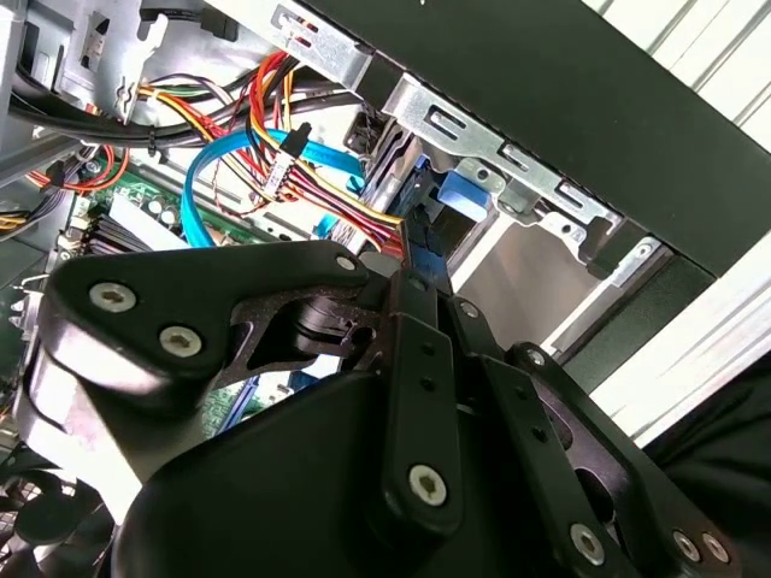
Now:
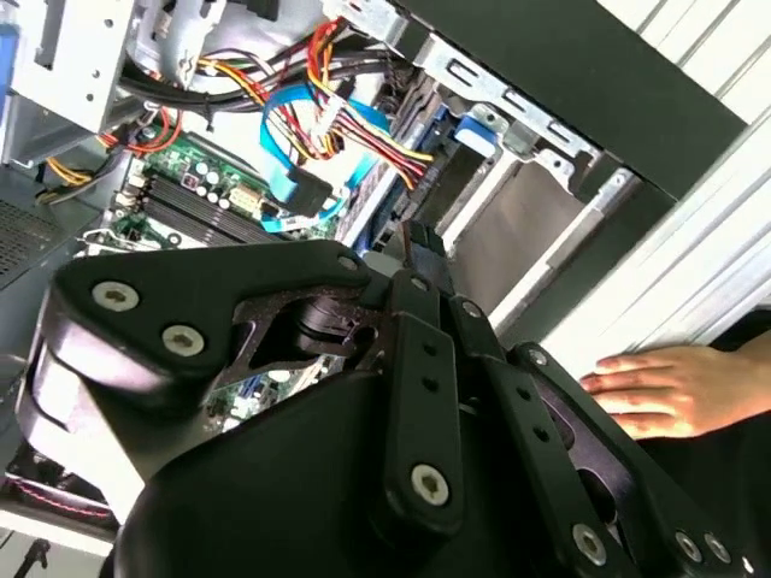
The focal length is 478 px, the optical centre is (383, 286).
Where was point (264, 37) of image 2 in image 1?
[222, 59]
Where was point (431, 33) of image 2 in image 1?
[405, 73]
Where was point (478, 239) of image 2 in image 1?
[470, 282]
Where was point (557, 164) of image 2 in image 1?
[565, 229]
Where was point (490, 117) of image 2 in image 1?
[482, 173]
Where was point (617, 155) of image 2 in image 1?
[641, 223]
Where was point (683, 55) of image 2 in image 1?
[700, 78]
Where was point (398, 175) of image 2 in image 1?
[367, 240]
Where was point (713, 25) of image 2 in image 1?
[734, 45]
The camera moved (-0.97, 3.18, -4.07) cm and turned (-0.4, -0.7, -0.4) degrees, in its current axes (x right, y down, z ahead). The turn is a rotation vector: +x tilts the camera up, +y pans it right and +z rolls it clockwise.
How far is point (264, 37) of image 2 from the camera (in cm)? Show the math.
In image 1: (222, 59)
Lens distortion: small
Without the rotation = (222, 59) rotated by (0.4, 0.7, 0.4) degrees = (230, 55)
Parallax in x = 230 − 264 = -34 px
Pixels from centre = 230 − 383 = -153 px
Depth = (focal length × move right − pixels from centre × move ahead) / parallax = (478 × (-0.97) − (-153) × (-4.07)) / (-34) = (-463.66 − 622.71) / (-34) = -1086.37 / (-34) = 32.0 cm
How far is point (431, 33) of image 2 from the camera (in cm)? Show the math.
In image 1: (405, 73)
Lens distortion: small
Without the rotation = (405, 73) rotated by (0.4, 0.7, 0.4) degrees = (412, 69)
Parallax in y = 69 − 33 = 36 px
Pixels from centre = 69 − 286 = -217 px
Depth = (focal length × move down − pixels from centre × move ahead) / parallax = (478 × 3.18 − (-217) × (-4.07)) / 36 = (1520.04 − 883.19) / 36 = 636.85 / 36 = 17.7 cm
